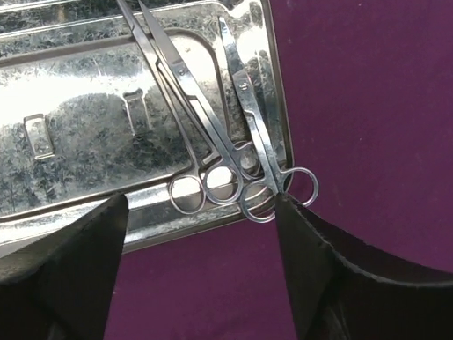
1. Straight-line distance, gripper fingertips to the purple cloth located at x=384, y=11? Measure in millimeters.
191 mm
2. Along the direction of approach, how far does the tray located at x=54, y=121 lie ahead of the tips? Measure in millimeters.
64 mm
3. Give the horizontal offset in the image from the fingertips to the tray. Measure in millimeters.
91 mm to the left
